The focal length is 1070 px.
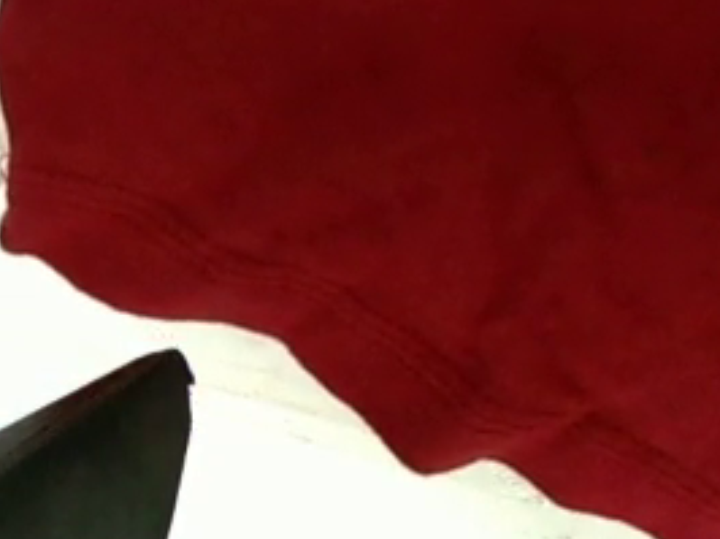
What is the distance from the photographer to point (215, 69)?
0.600ft

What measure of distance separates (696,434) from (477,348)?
0.045 meters

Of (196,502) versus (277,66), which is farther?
(196,502)

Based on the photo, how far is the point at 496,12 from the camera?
15.6 centimetres

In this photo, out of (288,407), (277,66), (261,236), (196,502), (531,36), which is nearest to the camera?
(531,36)

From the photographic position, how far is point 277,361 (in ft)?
0.808

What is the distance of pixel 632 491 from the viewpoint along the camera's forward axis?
0.211 m

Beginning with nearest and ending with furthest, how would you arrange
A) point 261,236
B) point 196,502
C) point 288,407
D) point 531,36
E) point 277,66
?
1. point 531,36
2. point 277,66
3. point 261,236
4. point 288,407
5. point 196,502

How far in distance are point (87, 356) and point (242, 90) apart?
4.68 inches

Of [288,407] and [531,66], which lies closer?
[531,66]

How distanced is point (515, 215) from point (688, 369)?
43mm

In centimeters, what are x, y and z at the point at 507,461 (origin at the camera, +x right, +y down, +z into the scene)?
(3.0, 3.9, 21.5)

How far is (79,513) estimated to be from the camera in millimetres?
119

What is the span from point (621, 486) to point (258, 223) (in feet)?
0.288

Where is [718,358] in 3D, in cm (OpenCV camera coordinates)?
(6.3, 1.6, 18.1)

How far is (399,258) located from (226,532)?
0.528 feet

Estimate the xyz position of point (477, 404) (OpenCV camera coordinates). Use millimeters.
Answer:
(22, 25, 200)

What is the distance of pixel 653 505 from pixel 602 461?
0.051 ft

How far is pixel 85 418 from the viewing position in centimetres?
12.1

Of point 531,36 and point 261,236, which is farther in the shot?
point 261,236

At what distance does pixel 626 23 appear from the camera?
0.488 feet

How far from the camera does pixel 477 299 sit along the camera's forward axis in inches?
7.48

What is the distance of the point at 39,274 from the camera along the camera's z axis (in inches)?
10.15
